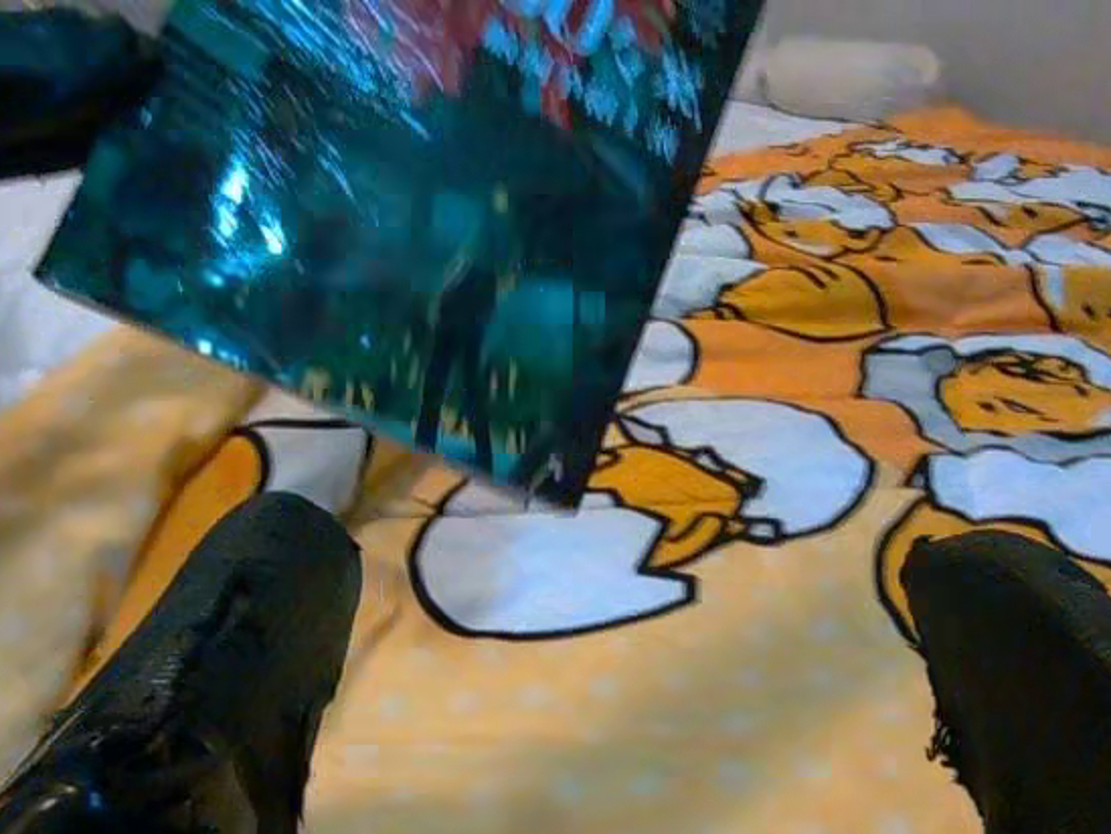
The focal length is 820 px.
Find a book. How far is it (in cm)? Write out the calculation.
Pixel: (403, 211)
Edges: (162, 72), (667, 257)
Apparent span = √((667 - 162)² + (257 - 72)²) = 538 px
True span ≈ 13.3 cm
Distance from the camera = focal length × true span / apparent span = 820 × 13.3 / 538 = 20.3 cm
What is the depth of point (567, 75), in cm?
22.4
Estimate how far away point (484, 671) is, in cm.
32.2
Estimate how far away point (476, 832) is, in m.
0.265
